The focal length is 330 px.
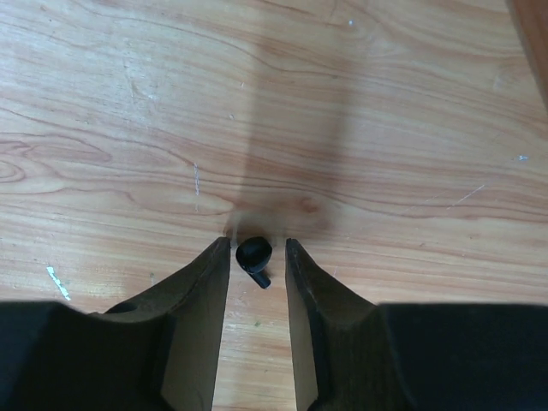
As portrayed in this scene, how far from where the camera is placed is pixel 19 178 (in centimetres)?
13.3

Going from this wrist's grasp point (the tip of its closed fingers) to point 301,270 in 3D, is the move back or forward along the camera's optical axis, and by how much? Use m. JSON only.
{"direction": "back", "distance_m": 0.044}

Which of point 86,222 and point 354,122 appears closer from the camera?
point 354,122

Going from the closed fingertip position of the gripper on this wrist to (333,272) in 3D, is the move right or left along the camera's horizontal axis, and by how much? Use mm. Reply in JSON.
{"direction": "right", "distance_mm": 37}

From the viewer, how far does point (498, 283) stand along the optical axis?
170 mm

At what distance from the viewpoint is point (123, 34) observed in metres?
0.102

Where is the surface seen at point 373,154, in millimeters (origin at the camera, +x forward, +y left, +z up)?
(126, -39, 18)

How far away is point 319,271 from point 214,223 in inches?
2.30

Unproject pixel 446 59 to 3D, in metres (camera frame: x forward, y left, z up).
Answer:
(0.105, -0.056, 0.046)

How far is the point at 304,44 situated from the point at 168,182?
0.073 metres

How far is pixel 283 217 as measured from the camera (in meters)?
0.144

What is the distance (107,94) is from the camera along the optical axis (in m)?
0.113

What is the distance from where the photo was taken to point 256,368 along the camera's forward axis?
22.2 cm

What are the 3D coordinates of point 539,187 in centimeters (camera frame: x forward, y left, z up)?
(13.4, -11.0, 0.6)

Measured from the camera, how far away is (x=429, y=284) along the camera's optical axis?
17.1 centimetres

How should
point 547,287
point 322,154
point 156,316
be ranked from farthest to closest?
1. point 547,287
2. point 322,154
3. point 156,316

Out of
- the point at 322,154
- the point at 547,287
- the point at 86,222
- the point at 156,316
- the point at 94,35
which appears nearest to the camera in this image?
the point at 156,316

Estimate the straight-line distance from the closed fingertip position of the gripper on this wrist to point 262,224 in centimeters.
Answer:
1.1

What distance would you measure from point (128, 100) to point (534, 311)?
12.0cm

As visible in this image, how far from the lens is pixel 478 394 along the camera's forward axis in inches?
1.16

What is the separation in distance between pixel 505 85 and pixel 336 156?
6.0 cm

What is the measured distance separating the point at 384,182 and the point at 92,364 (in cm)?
11.8

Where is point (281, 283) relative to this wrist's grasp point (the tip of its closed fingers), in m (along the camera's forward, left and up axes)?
(0.021, -0.011, -0.022)

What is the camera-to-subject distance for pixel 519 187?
134 millimetres

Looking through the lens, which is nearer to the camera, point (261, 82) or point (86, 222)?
point (261, 82)

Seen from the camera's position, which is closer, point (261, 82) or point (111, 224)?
point (261, 82)

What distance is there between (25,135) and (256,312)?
13.5cm
